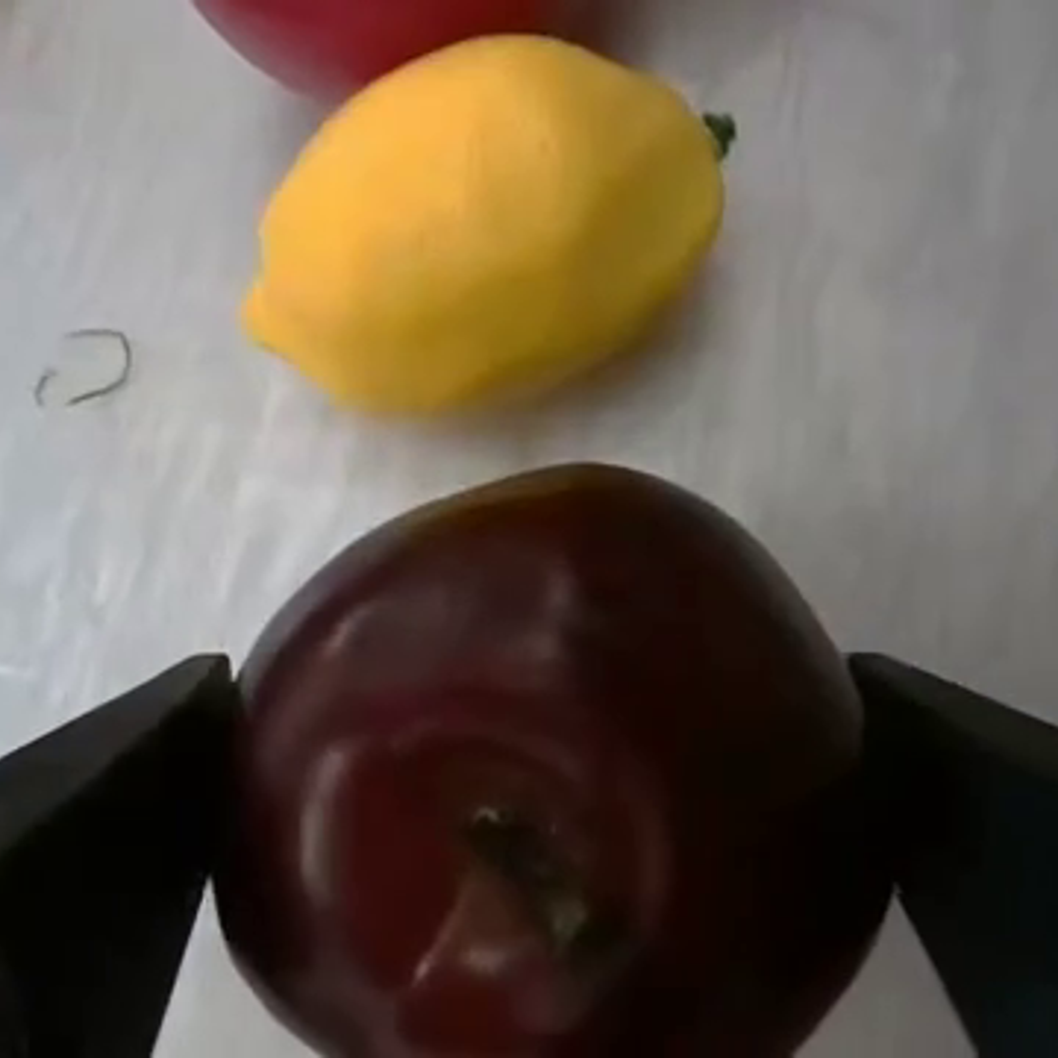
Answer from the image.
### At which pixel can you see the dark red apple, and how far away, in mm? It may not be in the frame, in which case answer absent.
548,768, 77 mm

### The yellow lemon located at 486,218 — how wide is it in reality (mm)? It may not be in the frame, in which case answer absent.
Close to 51 mm.

